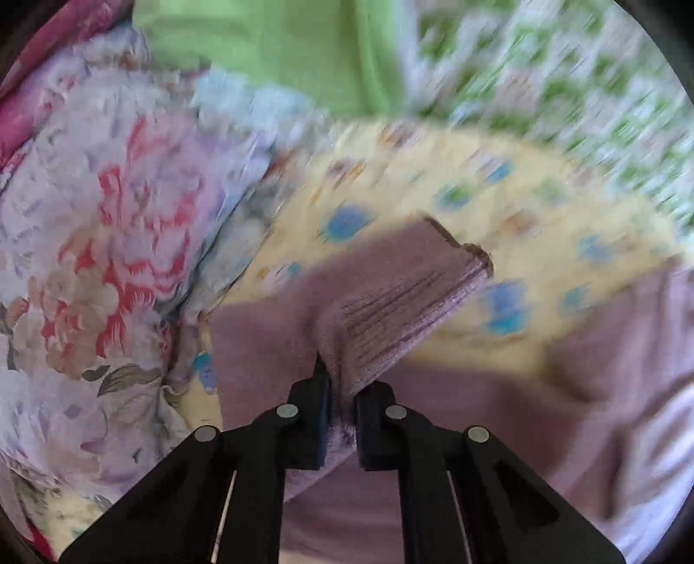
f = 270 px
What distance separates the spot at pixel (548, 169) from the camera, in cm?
approximately 20.0 centimeters
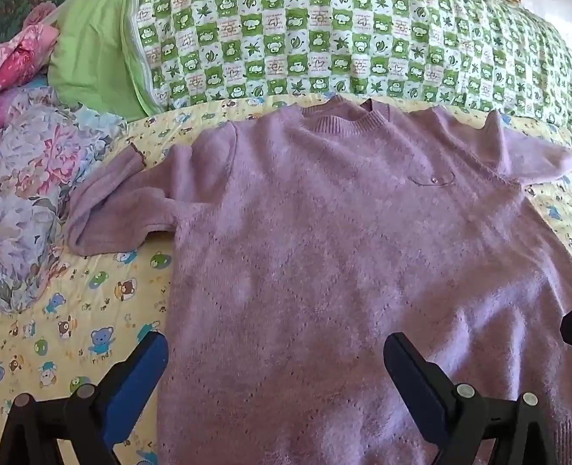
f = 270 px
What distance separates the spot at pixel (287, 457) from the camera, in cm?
approximately 14.7 centimeters
